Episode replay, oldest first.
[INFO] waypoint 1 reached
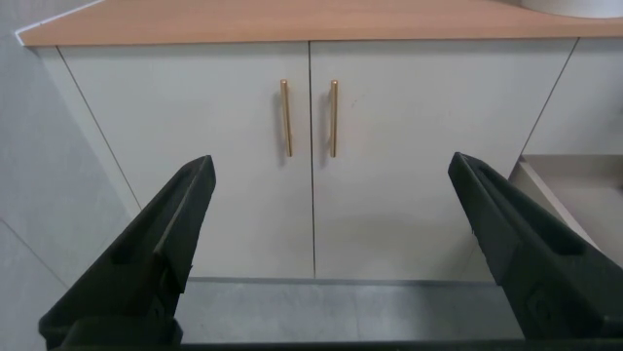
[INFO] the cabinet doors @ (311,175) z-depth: 63.7 cm.
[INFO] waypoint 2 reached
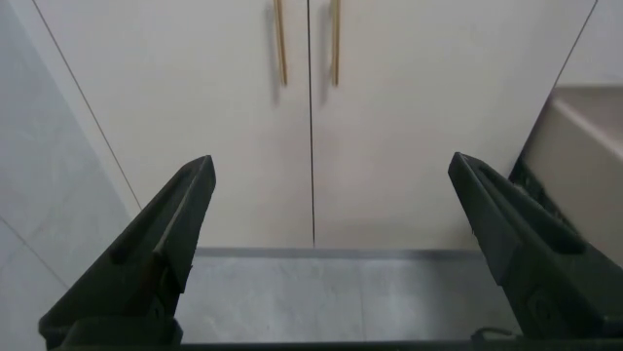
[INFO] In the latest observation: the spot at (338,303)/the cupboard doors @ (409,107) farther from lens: The spot at (338,303).
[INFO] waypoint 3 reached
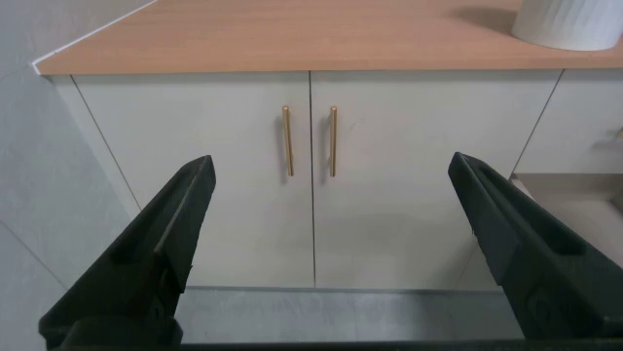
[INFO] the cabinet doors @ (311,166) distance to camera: 61.9 cm.
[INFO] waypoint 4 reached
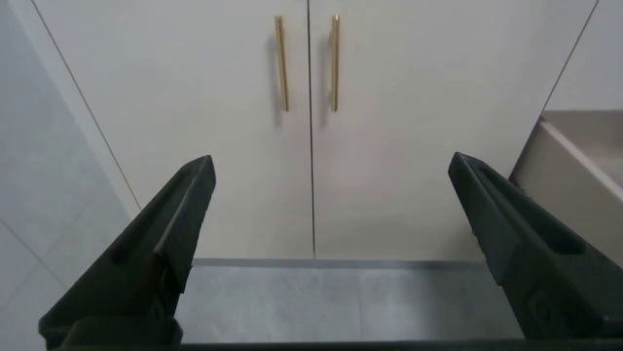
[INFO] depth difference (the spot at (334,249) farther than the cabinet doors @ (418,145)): 21.8 cm.
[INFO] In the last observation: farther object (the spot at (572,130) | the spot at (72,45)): The spot at (572,130).
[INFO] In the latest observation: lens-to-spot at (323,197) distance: 68.0 cm.
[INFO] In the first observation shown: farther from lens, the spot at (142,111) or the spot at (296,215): The spot at (296,215).
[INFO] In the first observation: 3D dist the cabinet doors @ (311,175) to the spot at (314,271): 34.0 cm.
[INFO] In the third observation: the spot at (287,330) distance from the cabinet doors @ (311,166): 58.4 cm.
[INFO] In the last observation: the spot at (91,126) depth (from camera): 57.1 cm.
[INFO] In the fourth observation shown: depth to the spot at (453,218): 70.9 cm.
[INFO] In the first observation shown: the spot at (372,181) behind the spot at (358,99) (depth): 12.2 cm.
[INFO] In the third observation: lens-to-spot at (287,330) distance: 95.4 cm.
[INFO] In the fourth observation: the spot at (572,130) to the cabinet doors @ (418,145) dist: 30.1 cm.
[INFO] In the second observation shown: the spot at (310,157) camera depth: 61.4 cm.
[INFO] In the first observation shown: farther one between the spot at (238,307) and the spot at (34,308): The spot at (238,307).
